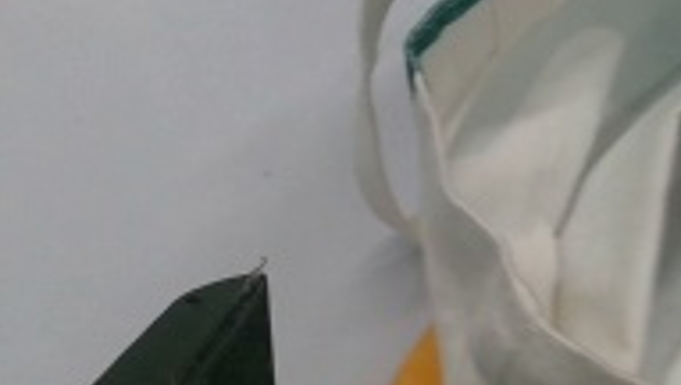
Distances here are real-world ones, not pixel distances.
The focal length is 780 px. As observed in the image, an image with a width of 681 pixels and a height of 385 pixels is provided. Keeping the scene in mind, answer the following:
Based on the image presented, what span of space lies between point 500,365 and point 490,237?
24 millimetres

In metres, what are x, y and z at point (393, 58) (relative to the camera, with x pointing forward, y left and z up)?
(0.333, -0.024, 0.055)

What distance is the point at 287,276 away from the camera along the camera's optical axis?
0.27 meters

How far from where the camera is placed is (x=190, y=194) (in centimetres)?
30.3

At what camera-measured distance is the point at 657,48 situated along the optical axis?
0.26m

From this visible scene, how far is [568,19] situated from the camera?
231mm

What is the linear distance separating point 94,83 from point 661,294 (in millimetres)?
248

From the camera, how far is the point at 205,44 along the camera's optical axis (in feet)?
1.17

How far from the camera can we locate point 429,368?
0.21 metres

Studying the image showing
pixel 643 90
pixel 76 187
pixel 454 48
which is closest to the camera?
pixel 454 48

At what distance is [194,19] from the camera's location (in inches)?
14.54

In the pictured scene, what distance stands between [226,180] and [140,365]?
0.746ft

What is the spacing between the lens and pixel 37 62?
0.37 m

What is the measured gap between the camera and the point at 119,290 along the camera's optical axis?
27.9 centimetres

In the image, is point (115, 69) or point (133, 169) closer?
point (133, 169)

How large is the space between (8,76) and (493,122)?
0.771ft

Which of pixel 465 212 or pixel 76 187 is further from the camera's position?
pixel 76 187

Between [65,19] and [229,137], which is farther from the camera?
[65,19]

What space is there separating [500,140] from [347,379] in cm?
8.8

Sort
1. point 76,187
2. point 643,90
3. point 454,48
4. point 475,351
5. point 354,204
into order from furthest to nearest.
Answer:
1. point 76,187
2. point 354,204
3. point 643,90
4. point 454,48
5. point 475,351

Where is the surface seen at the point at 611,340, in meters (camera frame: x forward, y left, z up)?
(0.195, -0.072, -0.039)

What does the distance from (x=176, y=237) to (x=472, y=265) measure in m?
0.17

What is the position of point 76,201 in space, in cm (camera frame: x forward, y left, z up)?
(30.9, 9.8, -0.4)
